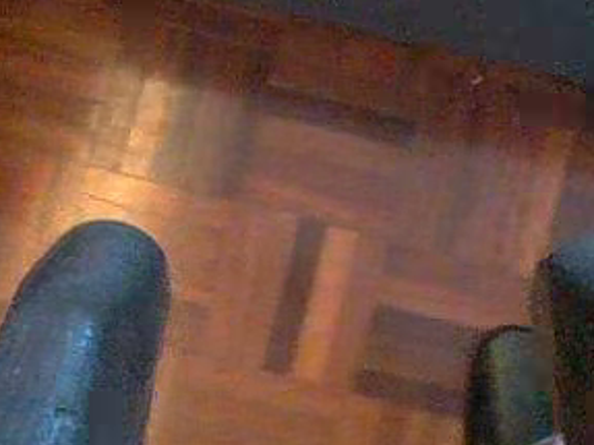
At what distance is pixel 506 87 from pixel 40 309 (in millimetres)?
651

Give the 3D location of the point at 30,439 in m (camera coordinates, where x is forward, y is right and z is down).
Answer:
(0.060, -0.020, 0.016)

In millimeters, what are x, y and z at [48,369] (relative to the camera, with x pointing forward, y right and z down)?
(66, -20, 12)

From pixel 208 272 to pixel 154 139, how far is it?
11.7cm

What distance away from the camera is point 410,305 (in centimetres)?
67.7

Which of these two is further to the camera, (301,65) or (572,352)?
(301,65)

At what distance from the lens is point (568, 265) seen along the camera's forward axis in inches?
3.73

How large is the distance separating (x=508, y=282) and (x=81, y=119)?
374mm

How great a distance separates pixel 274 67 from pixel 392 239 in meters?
0.171

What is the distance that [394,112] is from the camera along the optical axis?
68.6cm

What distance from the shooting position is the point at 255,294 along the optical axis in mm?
679

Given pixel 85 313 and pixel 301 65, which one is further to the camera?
pixel 301 65

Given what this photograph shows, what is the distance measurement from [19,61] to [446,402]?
448 millimetres

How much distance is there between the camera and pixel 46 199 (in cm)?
68.1

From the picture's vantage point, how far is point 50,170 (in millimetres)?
683

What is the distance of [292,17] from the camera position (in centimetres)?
69.0

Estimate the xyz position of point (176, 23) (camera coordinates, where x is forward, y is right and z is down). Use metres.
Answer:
(0.689, -0.101, -0.165)

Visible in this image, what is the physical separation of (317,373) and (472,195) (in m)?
0.192

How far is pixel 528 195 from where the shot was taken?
2.235 feet

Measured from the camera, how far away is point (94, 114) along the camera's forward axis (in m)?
0.685
